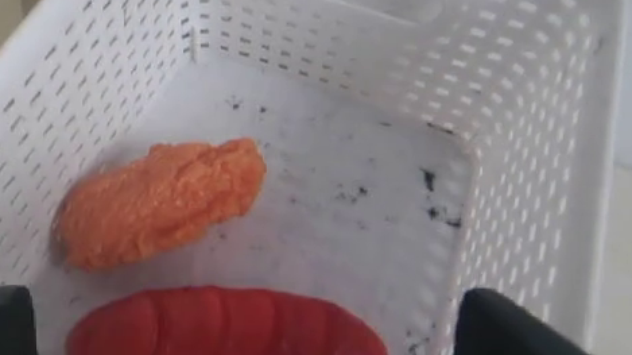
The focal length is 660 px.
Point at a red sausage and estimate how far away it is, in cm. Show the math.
Pixel: (225, 340)
Edges: (72, 331), (387, 348)
Size in the image = sqrt((387 - 72)**2 + (348 - 331)**2) = 315 px
True size ~ 9.3 cm
Depth = focal length * true size / size in the image = 660 * 9.3 / 315 = 19.5 cm
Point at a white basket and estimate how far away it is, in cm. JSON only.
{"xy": [515, 123], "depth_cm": 22.8}
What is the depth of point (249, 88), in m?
0.269
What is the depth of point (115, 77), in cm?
22.0
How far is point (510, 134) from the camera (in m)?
0.229
